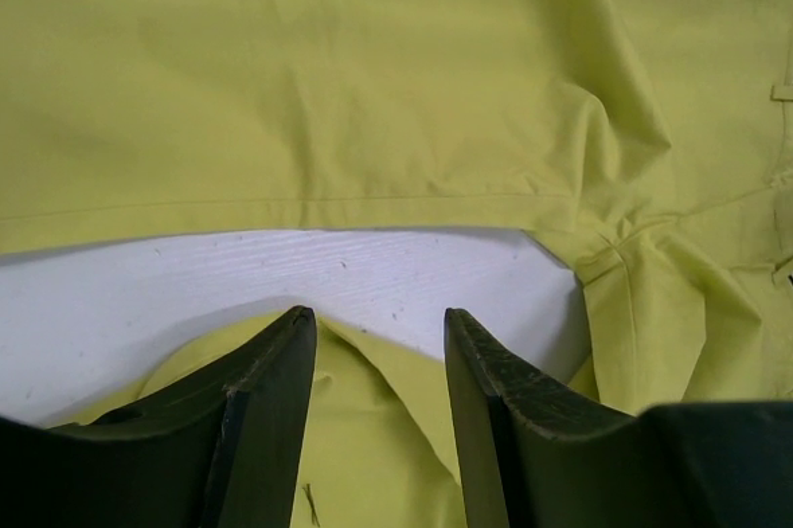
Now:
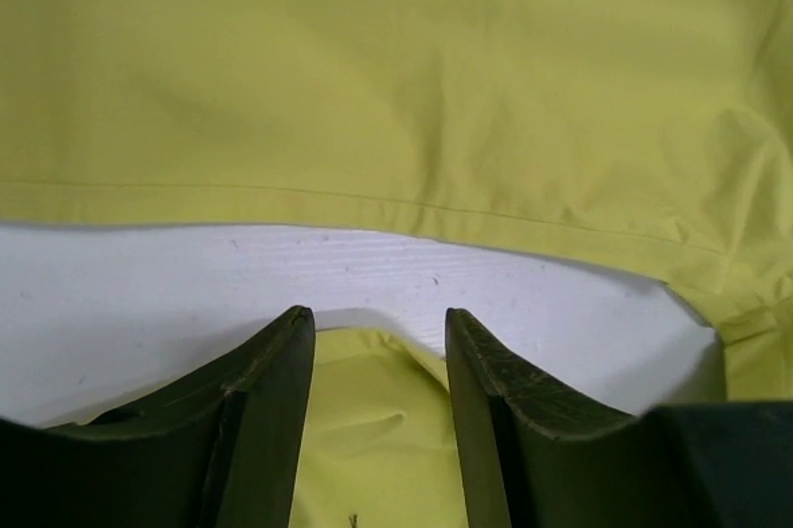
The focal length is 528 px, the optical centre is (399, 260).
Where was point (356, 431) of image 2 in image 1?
hidden
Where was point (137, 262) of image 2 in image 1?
[68, 277]
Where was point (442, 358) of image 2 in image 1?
[359, 329]
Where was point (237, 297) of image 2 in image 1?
[164, 297]
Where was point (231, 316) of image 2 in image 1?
[162, 315]
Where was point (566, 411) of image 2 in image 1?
on the gripper
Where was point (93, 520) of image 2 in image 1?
on the gripper
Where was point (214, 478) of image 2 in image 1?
on the gripper
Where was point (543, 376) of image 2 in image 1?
on the gripper
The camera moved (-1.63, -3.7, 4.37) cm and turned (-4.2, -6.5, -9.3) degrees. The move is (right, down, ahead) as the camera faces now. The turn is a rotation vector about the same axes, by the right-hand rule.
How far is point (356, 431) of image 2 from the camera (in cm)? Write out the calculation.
In image 1: hidden, so can't triangulate
Estimated depth ≈ 27.7 cm
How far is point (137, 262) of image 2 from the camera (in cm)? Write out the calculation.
In image 1: (68, 277)
Lens distortion: small
Corrected for the turn = (68, 277) rotated by (4.2, 6.5, 9.3) degrees = (149, 193)
Parallax in y = 193 - 262 = -69 px
Pixels from centre = 193 - 260 = -67 px
Depth = (focal length · move down - pixels from centre · move ahead) / parallax = (528 · (-3.7) - (-67) · 4.37) / (-69) = (-1953.6 - (-292.79)) / (-69) = -1660.81 / (-69) = 24.1 cm
